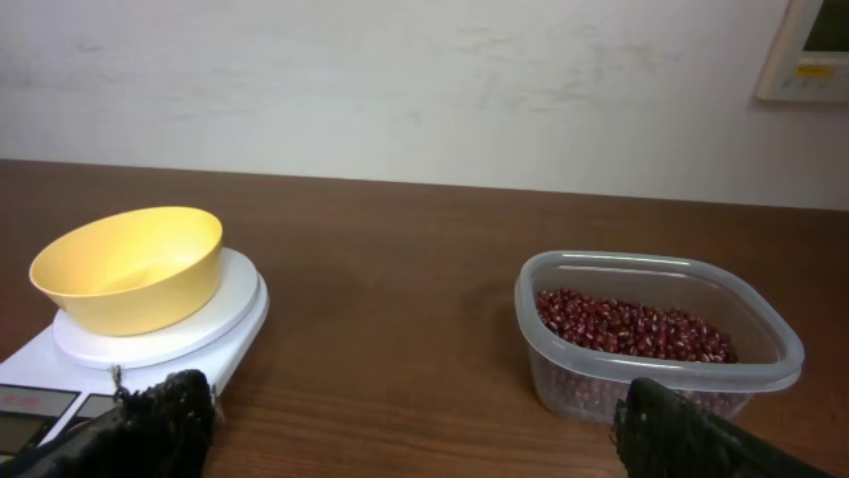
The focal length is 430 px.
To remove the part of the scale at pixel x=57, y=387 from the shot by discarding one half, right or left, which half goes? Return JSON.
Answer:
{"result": "left"}
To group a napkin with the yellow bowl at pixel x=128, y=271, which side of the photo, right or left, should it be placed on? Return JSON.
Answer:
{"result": "left"}
